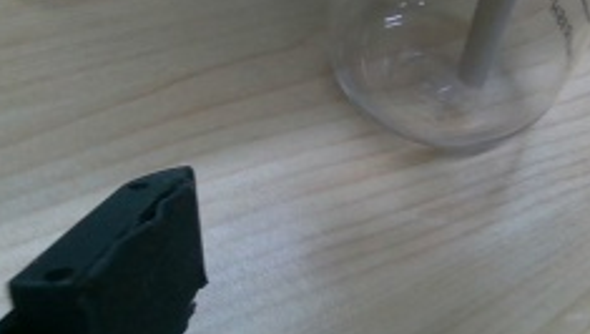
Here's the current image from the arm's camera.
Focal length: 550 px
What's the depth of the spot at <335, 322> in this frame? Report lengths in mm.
130
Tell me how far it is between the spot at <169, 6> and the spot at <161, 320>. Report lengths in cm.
13.6
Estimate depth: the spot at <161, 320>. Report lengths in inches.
3.2
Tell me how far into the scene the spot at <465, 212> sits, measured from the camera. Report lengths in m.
0.148
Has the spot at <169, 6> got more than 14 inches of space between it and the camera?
no
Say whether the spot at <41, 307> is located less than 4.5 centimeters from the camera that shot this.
no
